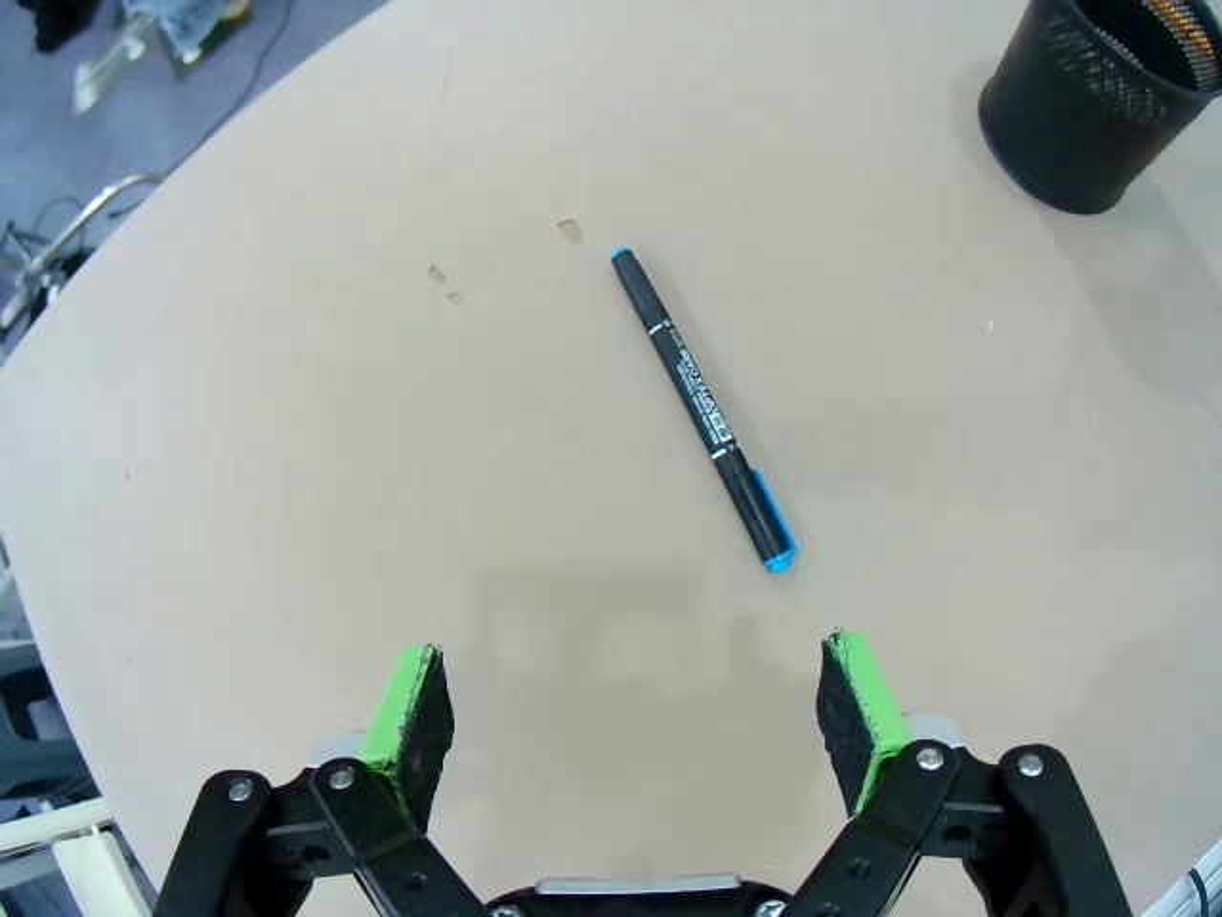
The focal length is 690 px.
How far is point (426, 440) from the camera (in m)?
0.264
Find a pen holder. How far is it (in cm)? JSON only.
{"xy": [1096, 85], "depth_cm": 16.5}
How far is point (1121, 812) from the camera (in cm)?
20.6
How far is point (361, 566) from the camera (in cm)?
26.4
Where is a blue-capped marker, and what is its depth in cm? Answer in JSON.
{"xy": [745, 482], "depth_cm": 23.7}
